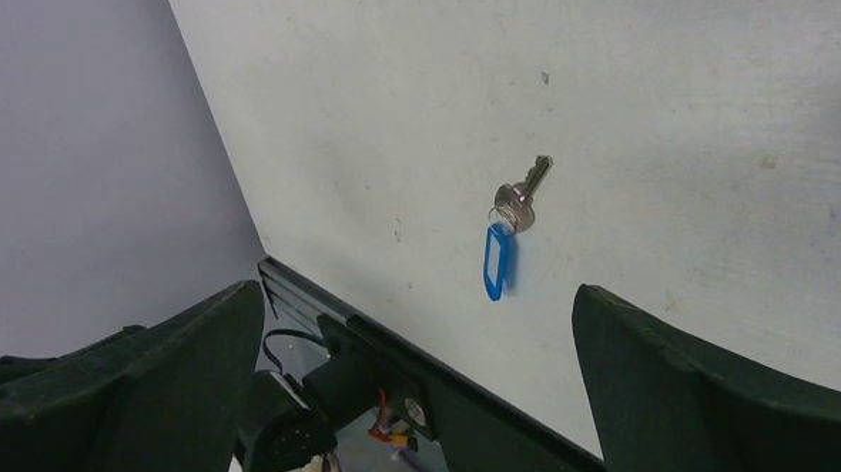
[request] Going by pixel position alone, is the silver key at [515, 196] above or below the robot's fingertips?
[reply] In the picture, the silver key at [515, 196] is above the robot's fingertips.
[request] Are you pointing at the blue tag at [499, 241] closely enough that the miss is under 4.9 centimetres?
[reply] no
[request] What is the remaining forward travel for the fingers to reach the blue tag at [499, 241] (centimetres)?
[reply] About 10.6 centimetres, forward only.
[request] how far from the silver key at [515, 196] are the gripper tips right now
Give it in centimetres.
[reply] It measures 14.6 centimetres.
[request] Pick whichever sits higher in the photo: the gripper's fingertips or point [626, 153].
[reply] Point [626, 153] is higher in the photo.
